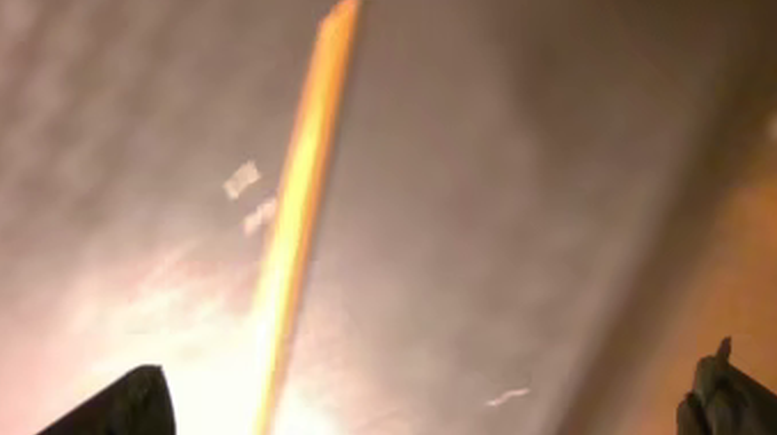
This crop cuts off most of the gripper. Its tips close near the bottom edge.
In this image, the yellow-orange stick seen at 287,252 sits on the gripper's left.
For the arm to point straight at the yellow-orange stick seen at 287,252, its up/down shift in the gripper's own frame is 4.1 cm down.
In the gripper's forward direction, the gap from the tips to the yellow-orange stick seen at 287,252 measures 10.9 cm.
